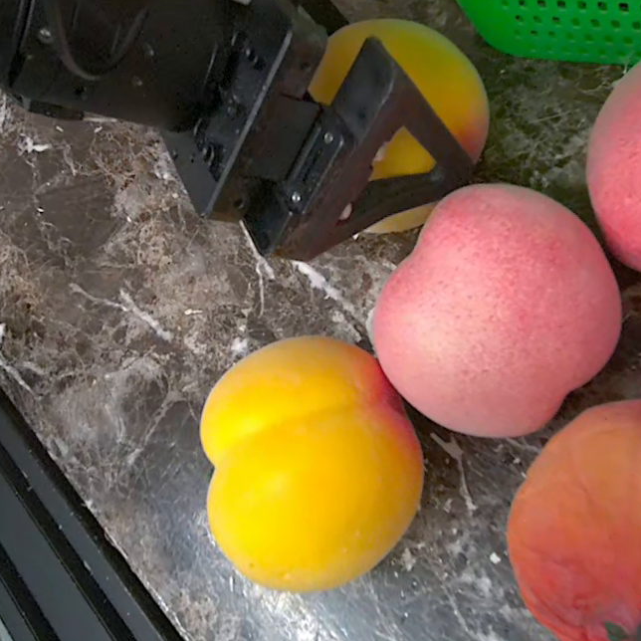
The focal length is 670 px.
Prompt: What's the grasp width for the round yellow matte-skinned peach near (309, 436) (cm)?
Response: 7.0 cm, roughly.

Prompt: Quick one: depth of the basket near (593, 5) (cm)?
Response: Close to 24.6 cm.

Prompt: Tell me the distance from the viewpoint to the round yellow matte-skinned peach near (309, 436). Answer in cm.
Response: Around 21.5 cm.

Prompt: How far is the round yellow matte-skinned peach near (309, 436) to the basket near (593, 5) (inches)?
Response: 7.0 in

